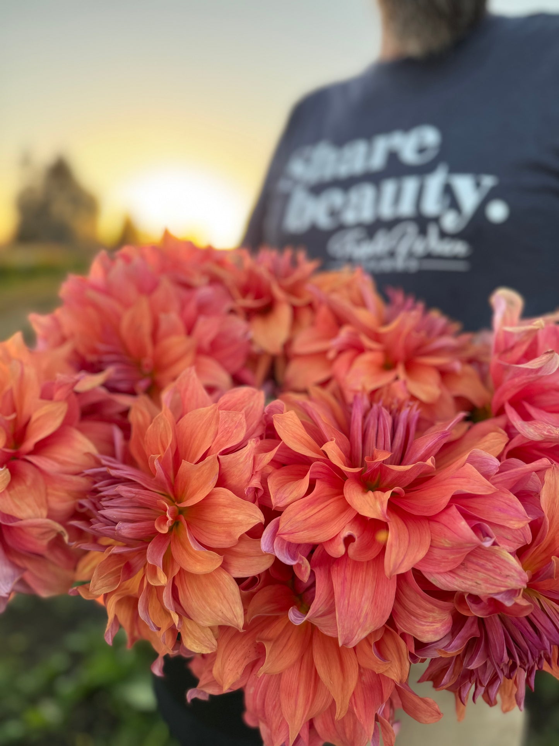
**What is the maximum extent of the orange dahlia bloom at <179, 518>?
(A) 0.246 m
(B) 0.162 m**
B

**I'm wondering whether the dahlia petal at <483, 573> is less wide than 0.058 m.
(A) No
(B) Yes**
B

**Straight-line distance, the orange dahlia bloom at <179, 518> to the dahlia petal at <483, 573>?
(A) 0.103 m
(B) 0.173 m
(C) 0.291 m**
B

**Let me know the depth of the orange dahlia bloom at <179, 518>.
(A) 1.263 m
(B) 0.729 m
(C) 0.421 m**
C

